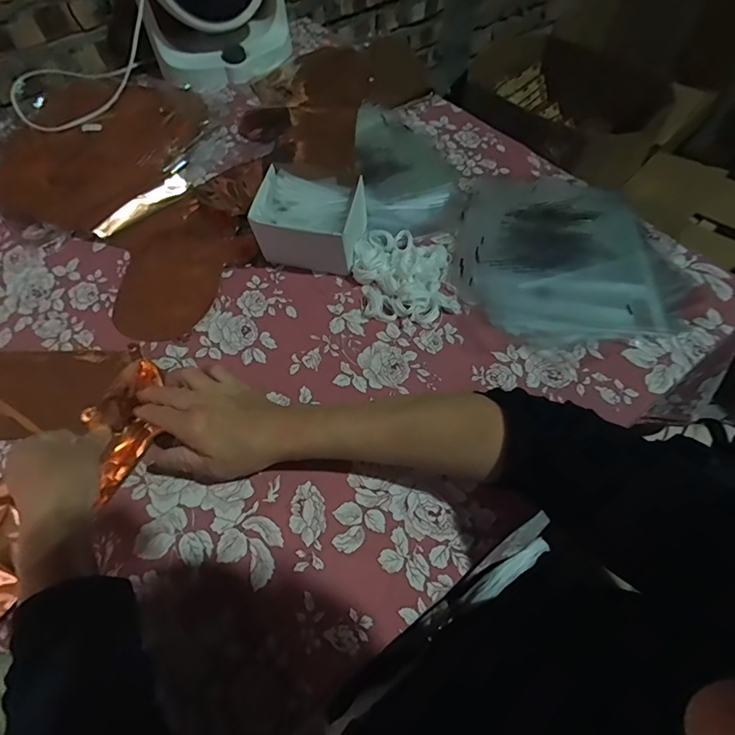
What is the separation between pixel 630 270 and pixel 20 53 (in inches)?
40.62

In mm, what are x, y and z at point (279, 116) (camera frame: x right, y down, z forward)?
(-148, -425, 762)

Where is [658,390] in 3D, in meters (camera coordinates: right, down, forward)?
(0.297, 0.023, 0.460)

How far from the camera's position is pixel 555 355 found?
0.49m

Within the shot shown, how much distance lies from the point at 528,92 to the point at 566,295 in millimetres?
1274

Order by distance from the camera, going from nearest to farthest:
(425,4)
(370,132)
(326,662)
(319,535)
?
1. (326,662)
2. (319,535)
3. (370,132)
4. (425,4)

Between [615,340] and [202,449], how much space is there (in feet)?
1.43

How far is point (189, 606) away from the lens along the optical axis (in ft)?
1.21

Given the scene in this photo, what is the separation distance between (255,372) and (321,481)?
0.481 ft

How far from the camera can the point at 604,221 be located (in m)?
0.57

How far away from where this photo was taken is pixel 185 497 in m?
0.42

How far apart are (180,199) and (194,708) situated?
0.59 m

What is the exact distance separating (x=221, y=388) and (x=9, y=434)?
242mm

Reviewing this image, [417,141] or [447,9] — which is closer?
[417,141]

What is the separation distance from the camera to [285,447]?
380 millimetres

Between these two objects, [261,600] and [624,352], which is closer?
[261,600]

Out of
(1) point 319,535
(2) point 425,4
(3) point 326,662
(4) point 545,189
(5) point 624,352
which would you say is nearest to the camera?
(3) point 326,662

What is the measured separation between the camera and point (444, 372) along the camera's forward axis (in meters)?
0.48

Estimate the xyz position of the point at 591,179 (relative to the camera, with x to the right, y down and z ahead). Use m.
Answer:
(0.603, -0.507, 1.211)

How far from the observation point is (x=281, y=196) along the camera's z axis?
528 mm

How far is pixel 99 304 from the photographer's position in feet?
1.81

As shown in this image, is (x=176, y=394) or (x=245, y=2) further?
(x=245, y=2)

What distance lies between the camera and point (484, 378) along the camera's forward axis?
0.48 metres
